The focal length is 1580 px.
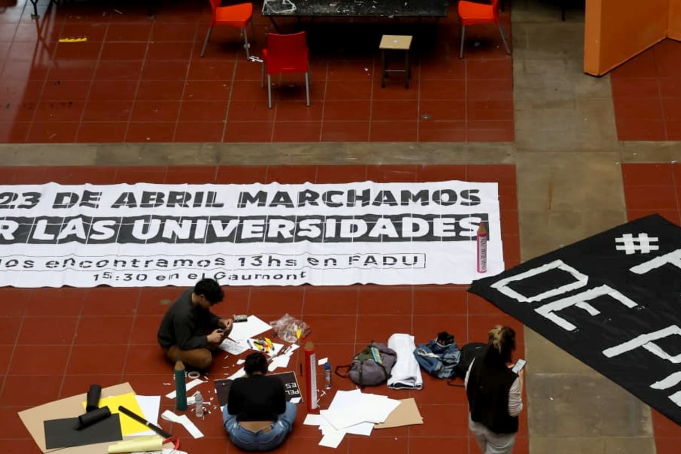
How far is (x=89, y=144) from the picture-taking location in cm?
1713

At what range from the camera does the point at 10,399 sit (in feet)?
45.6

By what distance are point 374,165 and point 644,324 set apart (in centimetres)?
364

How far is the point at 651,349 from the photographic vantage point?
14.1 meters

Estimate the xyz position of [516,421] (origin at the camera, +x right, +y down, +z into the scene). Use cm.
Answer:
(131, 144, 1176)

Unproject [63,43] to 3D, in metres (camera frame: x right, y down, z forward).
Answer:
(-3.29, -2.18, 18.85)

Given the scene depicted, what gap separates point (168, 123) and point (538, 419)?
600 cm

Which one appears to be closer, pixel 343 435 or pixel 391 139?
pixel 343 435

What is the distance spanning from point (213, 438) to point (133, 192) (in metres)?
3.73

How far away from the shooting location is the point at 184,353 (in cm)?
1403

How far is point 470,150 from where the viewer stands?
55.0 feet

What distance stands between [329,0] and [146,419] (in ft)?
21.0

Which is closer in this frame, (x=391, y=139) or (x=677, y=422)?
(x=677, y=422)

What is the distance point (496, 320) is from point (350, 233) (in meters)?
1.93

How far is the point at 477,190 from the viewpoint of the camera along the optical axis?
1613 cm

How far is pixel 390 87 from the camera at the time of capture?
58.7 ft

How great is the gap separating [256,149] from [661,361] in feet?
17.0

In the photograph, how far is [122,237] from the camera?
15752mm

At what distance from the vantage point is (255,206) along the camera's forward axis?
52.7ft

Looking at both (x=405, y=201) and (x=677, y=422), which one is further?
(x=405, y=201)

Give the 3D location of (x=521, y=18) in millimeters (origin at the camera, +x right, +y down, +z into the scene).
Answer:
(2175, -2512, 18984)
